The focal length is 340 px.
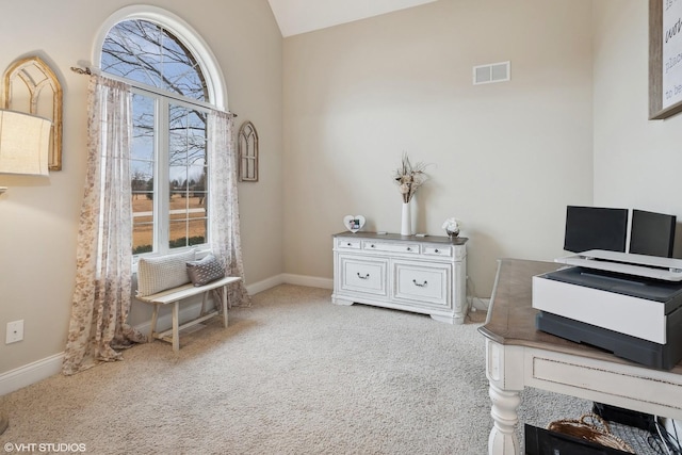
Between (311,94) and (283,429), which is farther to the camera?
(311,94)

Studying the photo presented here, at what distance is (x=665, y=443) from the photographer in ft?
5.27

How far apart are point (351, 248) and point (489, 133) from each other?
74.3 inches

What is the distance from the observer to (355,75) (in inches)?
166

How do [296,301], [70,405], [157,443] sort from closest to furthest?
1. [157,443]
2. [70,405]
3. [296,301]

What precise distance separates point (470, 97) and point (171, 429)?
378cm

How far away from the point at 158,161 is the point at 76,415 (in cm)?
202

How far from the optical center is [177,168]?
129 inches

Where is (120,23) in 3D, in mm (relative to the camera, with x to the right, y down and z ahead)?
(-1790, -1656, 2795)

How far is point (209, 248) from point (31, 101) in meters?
1.86

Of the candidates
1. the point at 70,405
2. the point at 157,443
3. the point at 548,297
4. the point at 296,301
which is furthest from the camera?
the point at 296,301

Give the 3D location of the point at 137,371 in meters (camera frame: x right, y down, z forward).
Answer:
(-1.40, 0.99, 2.36)

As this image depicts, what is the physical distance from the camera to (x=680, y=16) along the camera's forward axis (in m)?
1.50

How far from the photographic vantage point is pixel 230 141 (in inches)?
144

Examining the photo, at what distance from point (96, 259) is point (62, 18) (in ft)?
5.44

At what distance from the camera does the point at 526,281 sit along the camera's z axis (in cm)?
181

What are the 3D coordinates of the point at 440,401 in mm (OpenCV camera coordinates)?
(584, 1018, 2014)

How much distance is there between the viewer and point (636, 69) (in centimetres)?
209

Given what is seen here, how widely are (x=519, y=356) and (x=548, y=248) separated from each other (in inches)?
108

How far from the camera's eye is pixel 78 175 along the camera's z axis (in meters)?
2.42

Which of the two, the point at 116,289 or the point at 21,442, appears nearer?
the point at 21,442

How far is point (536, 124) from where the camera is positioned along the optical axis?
11.1 feet

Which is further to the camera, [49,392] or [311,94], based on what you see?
[311,94]
